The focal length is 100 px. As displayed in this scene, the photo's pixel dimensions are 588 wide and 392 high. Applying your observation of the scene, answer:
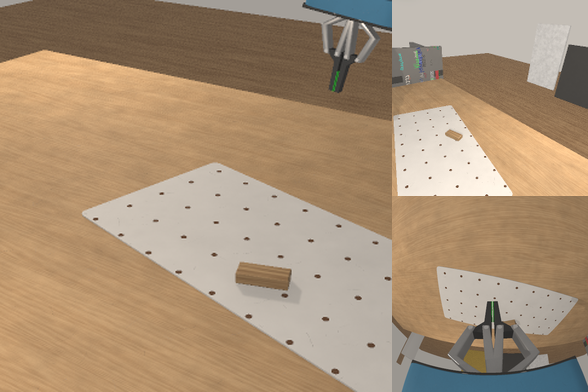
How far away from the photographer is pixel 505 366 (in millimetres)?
2228

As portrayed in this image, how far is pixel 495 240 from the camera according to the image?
8.71 inches

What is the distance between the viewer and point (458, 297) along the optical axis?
0.344 metres

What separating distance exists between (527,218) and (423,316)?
59.7 cm

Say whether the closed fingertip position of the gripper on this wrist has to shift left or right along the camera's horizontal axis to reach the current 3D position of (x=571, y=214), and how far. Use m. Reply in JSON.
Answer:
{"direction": "right", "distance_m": 0.194}

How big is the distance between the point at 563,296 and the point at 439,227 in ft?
1.410

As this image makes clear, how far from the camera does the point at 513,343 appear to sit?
1.693ft

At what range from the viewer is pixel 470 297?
33.6 cm

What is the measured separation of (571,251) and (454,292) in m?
0.378

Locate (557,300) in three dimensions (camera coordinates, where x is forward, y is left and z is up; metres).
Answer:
(0.301, -0.231, -0.022)

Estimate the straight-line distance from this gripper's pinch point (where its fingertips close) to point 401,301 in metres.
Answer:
0.572

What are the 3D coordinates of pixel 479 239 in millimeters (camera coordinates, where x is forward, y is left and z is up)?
(223, 26, 132)

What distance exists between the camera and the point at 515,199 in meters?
0.153

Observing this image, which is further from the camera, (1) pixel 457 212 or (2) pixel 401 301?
(2) pixel 401 301

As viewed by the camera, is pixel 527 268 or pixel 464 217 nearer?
pixel 464 217

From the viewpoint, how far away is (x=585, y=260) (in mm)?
202

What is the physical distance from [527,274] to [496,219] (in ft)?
0.535

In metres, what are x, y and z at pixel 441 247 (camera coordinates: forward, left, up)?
(0.242, 0.132, 0.127)

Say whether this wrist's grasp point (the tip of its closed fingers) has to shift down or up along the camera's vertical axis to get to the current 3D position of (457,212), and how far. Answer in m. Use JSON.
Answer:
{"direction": "up", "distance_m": 0.208}

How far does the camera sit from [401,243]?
233 millimetres

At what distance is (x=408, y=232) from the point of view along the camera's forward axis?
211 millimetres

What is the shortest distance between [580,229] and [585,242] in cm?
3.9

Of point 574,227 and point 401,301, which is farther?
point 401,301

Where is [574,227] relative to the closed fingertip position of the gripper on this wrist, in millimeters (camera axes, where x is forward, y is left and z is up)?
(20, -209, 184)

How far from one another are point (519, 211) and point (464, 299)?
30.6cm
